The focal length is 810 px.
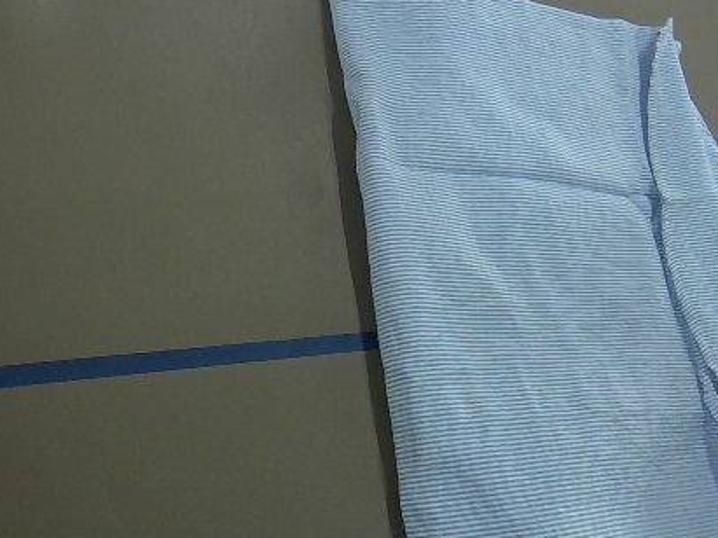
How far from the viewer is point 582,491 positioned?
0.46 meters

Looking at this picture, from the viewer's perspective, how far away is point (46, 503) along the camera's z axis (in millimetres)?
342

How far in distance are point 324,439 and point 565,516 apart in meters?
0.14

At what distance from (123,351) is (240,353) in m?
0.06

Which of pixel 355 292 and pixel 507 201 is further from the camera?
pixel 507 201

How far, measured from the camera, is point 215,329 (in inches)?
15.80

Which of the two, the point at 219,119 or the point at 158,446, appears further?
the point at 219,119

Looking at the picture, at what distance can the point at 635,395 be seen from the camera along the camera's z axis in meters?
0.50

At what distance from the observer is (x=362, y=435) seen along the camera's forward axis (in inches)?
16.49

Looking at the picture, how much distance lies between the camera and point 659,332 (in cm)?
53.0

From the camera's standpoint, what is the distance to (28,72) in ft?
1.32

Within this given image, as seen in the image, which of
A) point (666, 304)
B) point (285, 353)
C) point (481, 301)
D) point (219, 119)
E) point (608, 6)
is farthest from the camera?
point (608, 6)

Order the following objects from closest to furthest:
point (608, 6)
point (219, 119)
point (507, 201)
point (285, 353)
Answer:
point (285, 353) → point (219, 119) → point (507, 201) → point (608, 6)

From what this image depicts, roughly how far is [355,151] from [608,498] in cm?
24.4

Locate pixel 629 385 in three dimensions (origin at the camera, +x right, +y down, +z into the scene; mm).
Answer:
(164, 70, 505)

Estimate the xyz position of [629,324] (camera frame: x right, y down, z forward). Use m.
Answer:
(0.169, 0.034, 0.520)

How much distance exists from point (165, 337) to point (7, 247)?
0.277 ft

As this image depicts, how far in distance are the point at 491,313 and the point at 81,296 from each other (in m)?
0.23

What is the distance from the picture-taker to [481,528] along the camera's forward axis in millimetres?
429

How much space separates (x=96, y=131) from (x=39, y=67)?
0.145ft

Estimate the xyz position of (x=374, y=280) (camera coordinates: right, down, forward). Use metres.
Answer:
(0.008, 0.006, 0.445)

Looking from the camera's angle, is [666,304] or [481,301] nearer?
[481,301]

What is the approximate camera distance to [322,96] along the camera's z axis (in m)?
0.48
